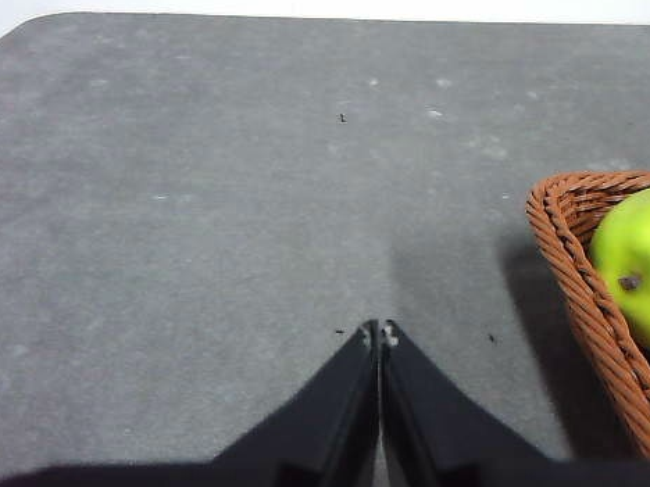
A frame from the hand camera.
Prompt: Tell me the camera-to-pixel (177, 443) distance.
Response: The camera is separated from pixel (177, 443) by 25.8 centimetres.

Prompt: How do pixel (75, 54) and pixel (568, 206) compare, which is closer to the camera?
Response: Of pixel (75, 54) and pixel (568, 206), the camera is closer to pixel (568, 206).

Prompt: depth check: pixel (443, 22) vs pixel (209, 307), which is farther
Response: Between pixel (443, 22) and pixel (209, 307), the greater distance from the camera belongs to pixel (443, 22).

